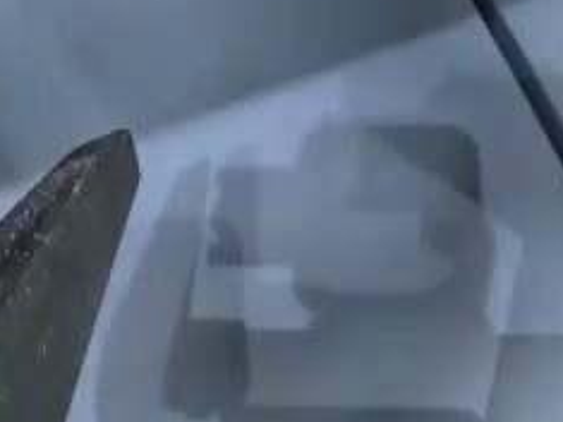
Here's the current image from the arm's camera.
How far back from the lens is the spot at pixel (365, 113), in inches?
7.7in
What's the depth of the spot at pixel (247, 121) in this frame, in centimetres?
19.8cm
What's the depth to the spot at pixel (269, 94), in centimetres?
20.1cm
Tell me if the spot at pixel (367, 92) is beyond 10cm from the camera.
yes
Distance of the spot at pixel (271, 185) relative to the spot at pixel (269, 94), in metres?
0.025m
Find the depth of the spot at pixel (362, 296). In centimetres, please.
17.8cm
